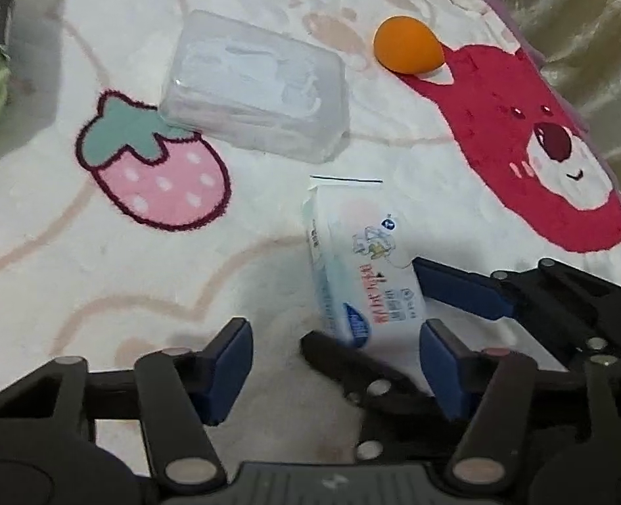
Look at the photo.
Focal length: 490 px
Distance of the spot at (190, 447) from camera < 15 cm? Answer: Yes
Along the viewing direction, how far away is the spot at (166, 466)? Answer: Estimated at 6.5 cm.
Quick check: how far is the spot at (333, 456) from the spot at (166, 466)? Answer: That's roughly 11.8 cm.
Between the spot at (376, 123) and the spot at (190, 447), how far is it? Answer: Best guess: 22.6 cm.
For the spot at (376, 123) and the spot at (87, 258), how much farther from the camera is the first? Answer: Looks like 9.6 cm.
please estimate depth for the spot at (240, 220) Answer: 20.3 cm or so.
